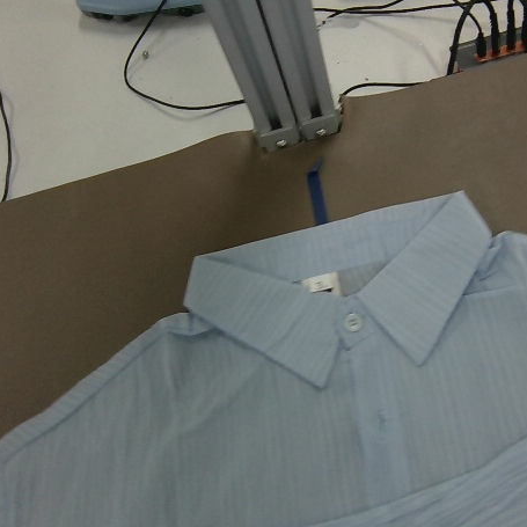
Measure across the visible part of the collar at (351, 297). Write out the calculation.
True size ≈ 18.4 cm
Edge pixels: (220, 329), (476, 268)
Size in the image = sqrt((476 - 220)^2 + (329 - 268)^2) = 263 px
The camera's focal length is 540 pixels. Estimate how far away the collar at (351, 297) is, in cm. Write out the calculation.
Depth = focal length * true size / size in the image = 540 * 18.4 / 263 = 37.8 cm
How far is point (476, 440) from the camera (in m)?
0.322
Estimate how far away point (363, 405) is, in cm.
34.1
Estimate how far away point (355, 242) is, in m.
0.391
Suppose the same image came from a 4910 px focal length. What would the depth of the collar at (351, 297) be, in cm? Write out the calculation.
Depth = focal length * true size / size in the image = 4910 * 18.4 / 263 = 343.5 cm
